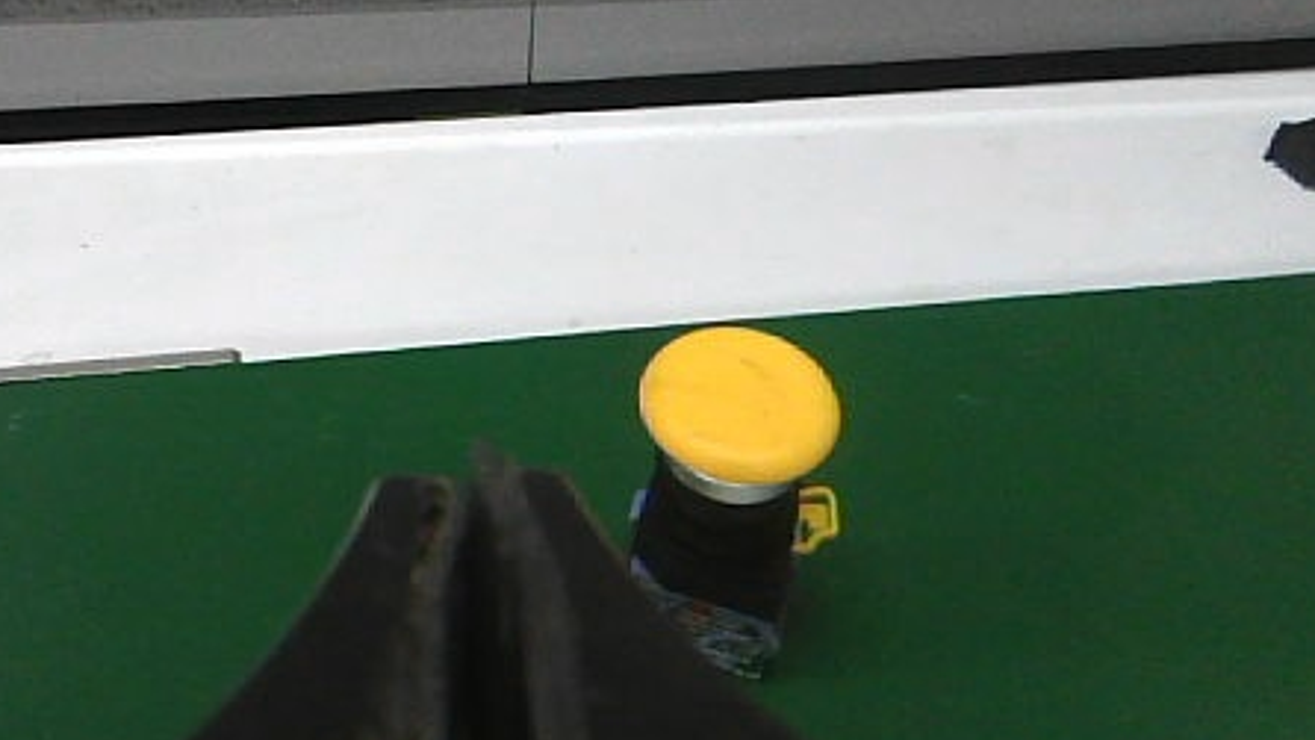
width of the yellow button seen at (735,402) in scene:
4 centimeters.
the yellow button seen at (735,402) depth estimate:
27 centimeters.
